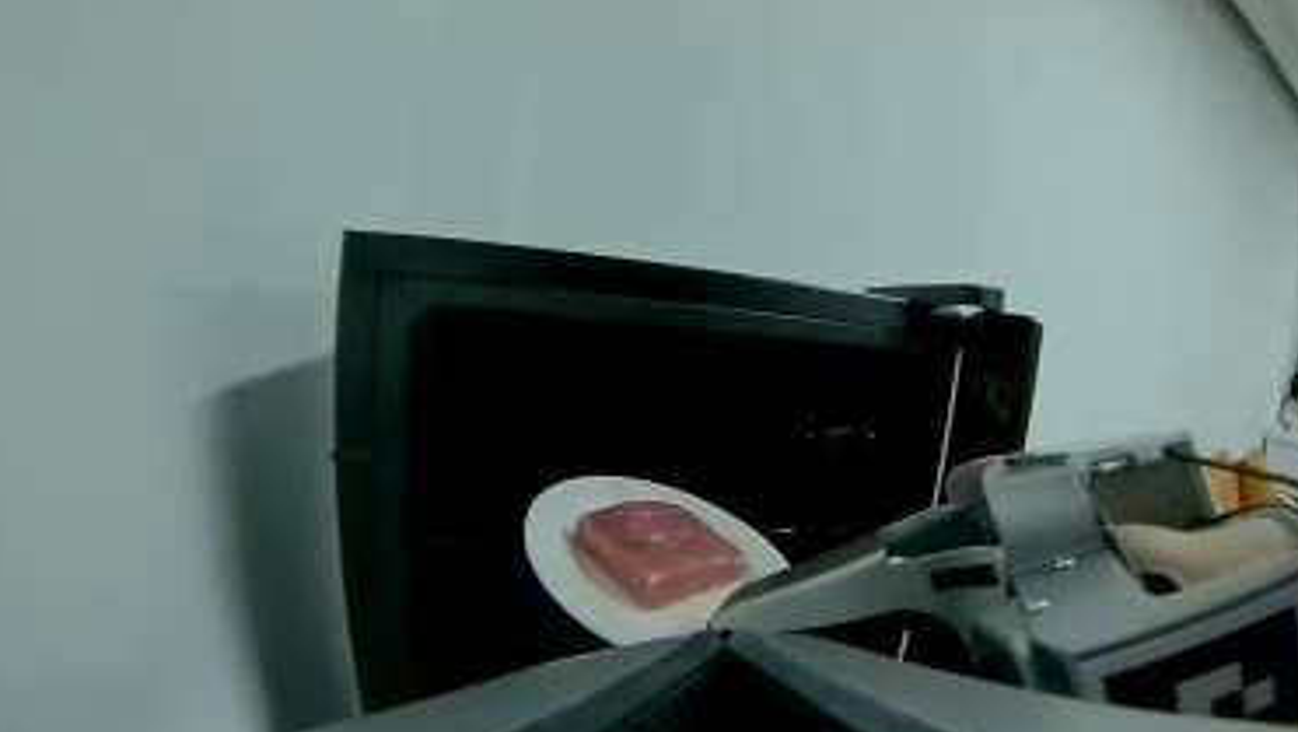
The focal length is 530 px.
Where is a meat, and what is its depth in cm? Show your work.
Location: (655, 551)
Endpoints: (582, 555), (743, 555)
Size in pixels = 743 - 582 = 161 px
Physical size ≈ 7.4 cm
Depth = focal length * physical size / size in pixels = 530 * 7.4 / 161 = 24.4 cm
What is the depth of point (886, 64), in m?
0.946
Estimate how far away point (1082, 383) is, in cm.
133.1
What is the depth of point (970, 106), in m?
1.038
